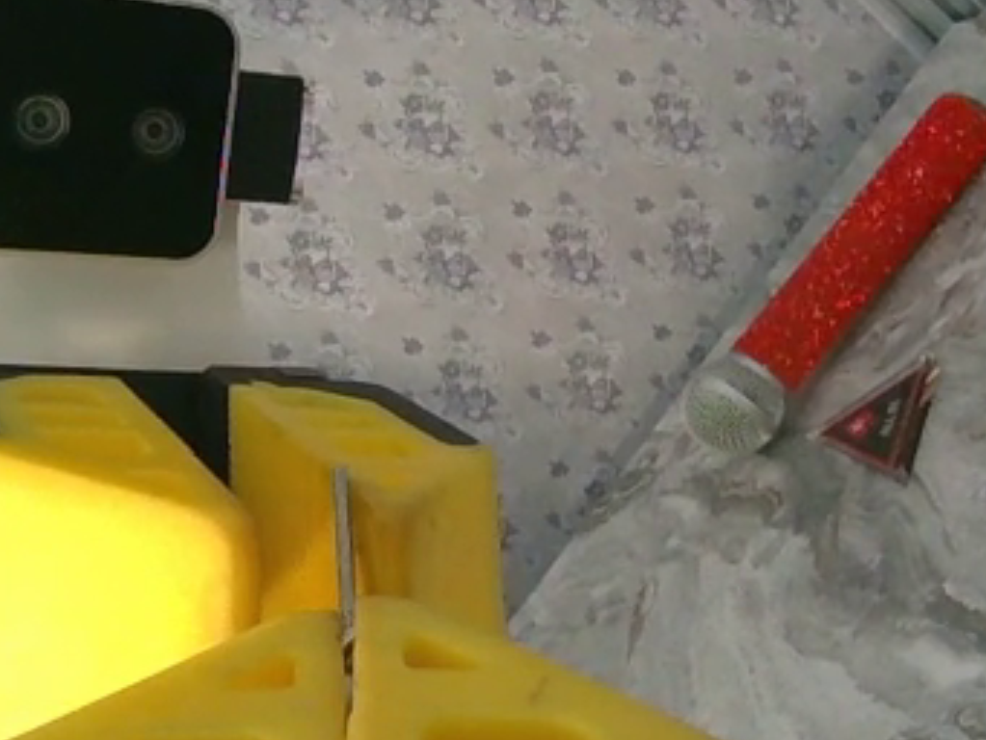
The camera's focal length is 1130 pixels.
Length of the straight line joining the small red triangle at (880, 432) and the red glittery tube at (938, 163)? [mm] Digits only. 167
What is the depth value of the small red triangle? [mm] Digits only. 509
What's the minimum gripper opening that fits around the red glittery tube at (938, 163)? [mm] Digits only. 39
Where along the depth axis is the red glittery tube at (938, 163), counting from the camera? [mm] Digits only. 591
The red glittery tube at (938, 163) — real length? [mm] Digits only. 184
